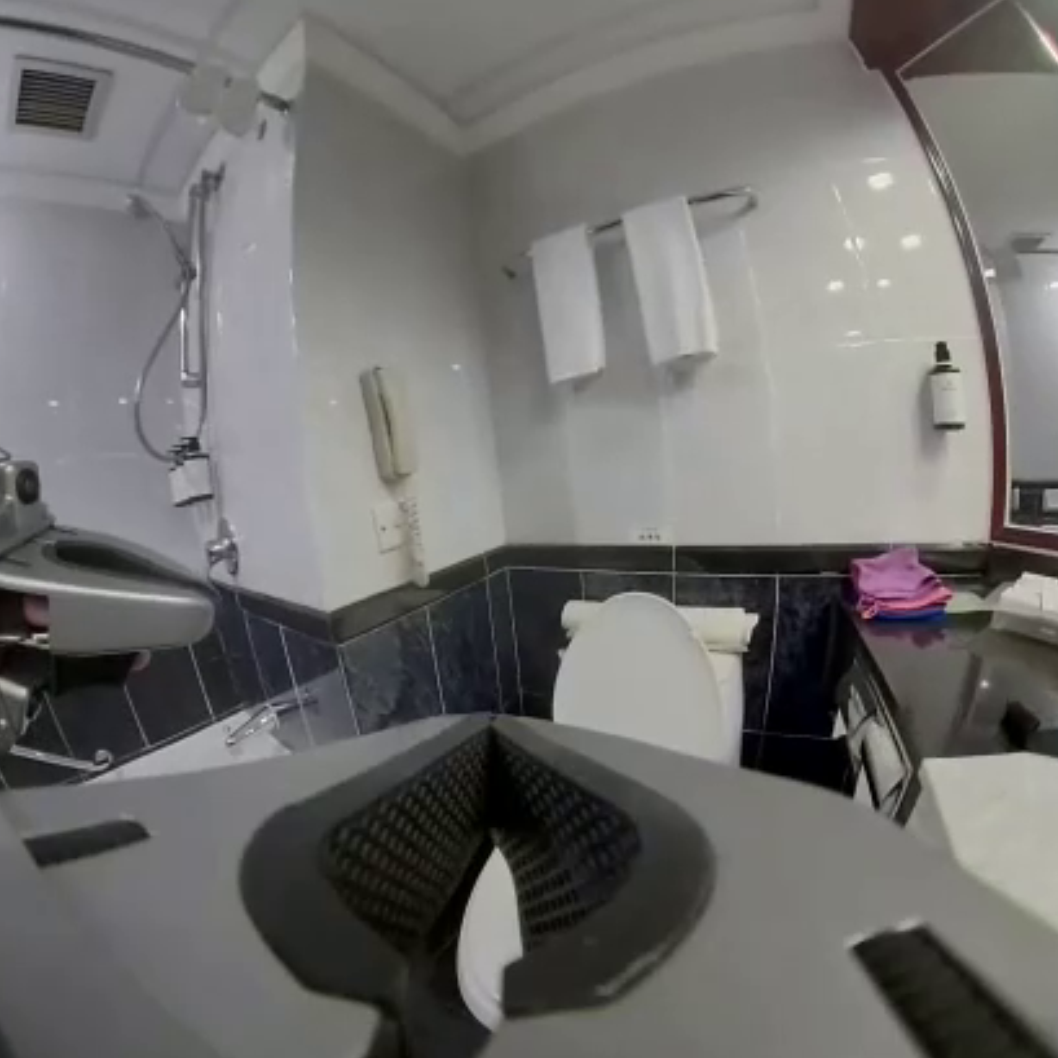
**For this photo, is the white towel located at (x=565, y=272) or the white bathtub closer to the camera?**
The white towel.

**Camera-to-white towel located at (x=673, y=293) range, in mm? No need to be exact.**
Close to 663 millimeters.

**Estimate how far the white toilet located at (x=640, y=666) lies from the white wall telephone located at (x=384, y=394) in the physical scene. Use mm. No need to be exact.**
Close to 711 millimeters.

